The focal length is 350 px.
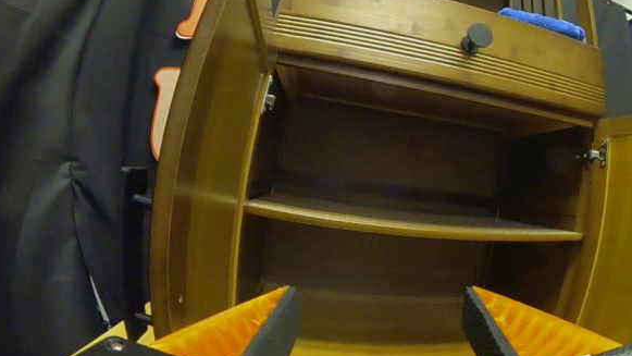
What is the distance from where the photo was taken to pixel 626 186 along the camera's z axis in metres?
0.361

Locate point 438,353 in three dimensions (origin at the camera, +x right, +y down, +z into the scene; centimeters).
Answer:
(20.5, 38.5, 55.1)

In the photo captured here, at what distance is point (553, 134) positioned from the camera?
1.872 ft

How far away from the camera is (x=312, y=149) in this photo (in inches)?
31.86

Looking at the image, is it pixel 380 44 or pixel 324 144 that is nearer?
pixel 380 44

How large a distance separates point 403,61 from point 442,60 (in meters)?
0.057

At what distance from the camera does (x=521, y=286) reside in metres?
0.622

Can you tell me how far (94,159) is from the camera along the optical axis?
2.776 ft

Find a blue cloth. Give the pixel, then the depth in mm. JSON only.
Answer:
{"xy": [543, 22], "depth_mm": 439}

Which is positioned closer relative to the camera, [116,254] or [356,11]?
[356,11]

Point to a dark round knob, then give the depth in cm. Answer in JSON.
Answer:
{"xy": [476, 38], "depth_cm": 38.8}

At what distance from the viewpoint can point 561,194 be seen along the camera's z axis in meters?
0.526

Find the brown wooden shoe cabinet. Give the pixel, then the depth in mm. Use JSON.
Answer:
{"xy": [433, 53], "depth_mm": 422}

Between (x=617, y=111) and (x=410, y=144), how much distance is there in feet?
2.688

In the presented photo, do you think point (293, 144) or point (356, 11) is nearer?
point (356, 11)

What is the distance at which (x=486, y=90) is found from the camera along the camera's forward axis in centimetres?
43.1

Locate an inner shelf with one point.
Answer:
(399, 221)

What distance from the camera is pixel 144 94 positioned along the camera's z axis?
0.868 metres

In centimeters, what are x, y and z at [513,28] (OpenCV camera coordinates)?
(29.7, -25.3, 42.0)

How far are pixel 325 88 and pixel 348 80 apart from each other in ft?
0.479

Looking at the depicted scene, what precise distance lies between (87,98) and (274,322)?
3.198 feet
